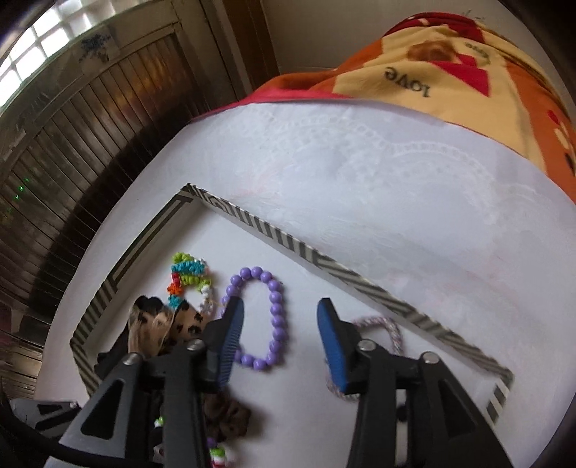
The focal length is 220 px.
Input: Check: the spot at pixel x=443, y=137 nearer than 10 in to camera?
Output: Yes.
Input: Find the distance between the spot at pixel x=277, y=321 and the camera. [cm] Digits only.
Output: 14.9
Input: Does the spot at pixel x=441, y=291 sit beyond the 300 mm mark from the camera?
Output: No.
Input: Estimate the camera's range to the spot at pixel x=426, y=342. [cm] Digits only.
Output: 12.1
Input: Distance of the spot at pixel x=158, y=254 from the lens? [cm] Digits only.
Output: 20.3
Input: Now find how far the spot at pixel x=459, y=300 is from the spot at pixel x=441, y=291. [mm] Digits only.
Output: 19
